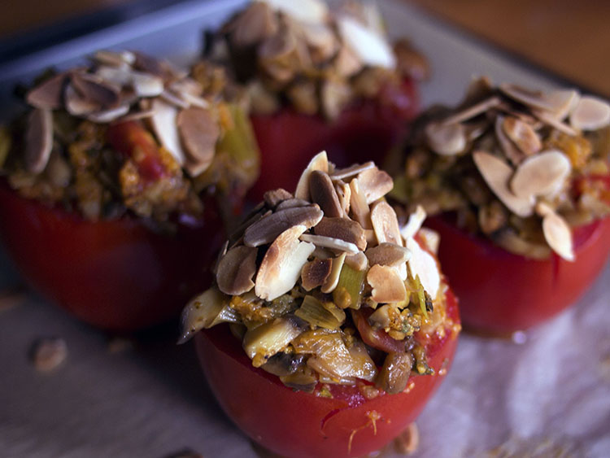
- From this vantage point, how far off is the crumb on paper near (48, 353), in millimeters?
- approx. 338 millimeters
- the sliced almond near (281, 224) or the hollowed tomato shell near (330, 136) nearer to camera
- the sliced almond
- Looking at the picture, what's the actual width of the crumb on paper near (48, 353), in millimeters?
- approx. 11 millimeters
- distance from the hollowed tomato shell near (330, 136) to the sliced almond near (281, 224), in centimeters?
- approx. 11.3 centimeters
